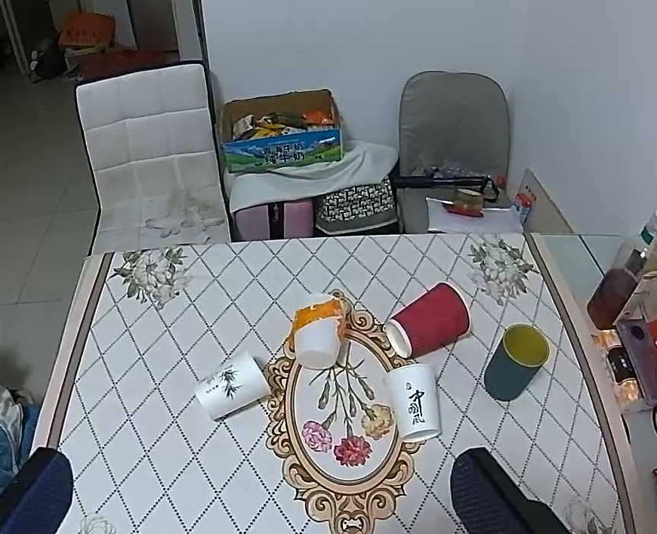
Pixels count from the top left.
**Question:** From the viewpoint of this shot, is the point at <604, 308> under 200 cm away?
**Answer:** Yes.

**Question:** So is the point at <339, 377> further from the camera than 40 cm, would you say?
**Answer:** Yes.

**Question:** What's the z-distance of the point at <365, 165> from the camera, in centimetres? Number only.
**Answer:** 137.5

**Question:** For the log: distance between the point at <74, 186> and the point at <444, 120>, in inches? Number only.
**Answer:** 74.5

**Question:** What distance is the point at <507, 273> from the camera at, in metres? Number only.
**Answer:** 0.824

